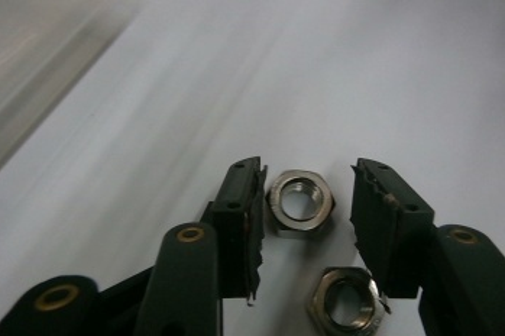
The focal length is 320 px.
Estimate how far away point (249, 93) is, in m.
0.132
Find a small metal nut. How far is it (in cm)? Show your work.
Position in the image: (356, 332)
Edges: (315, 290), (381, 320)
Span in the image = sqrt((381 - 315)^2 + (320 - 290)^2) = 72 px
Real span: about 2.1 cm
Depth = focal length * real span / span in the image = 320 * 2.1 / 72 = 9.3 cm
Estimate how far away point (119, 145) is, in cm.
12.0
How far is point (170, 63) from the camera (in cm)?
13.6
